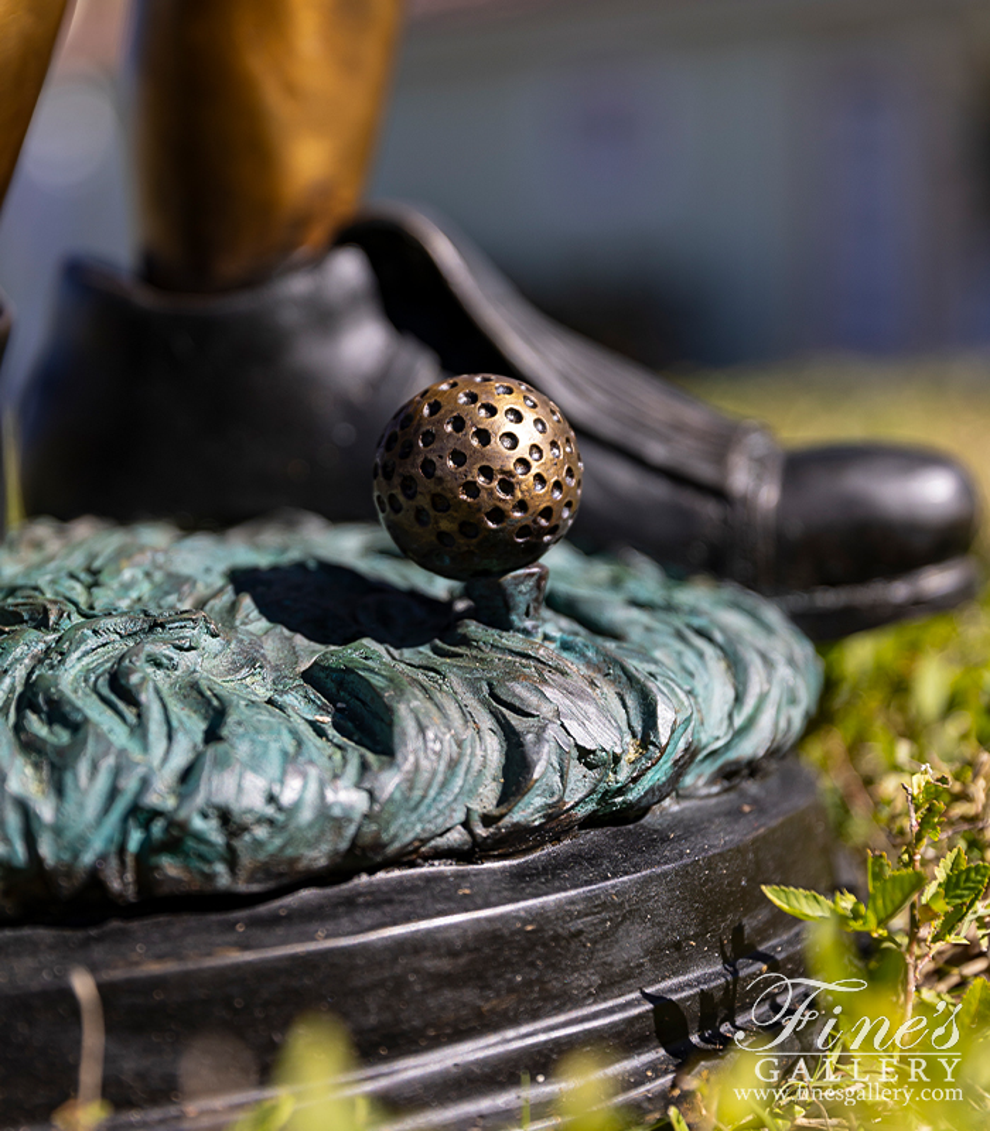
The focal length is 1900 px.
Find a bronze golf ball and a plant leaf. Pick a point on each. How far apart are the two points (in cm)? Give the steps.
Bronze golf ball: at (477, 477), depth ≈ 38.6 cm
Plant leaf: at (799, 902), depth ≈ 38.5 cm
Offset in the image plane ≈ 10.8 cm
Depth offset = 38.6 − 38.5 = 0.1 cm
Distance = √(offset in the image plane² + depth offset²) = √(10.8² + 0.1²) = 10.8 cm
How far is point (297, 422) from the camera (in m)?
0.520
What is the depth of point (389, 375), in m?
0.523
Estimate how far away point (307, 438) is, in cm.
52.2
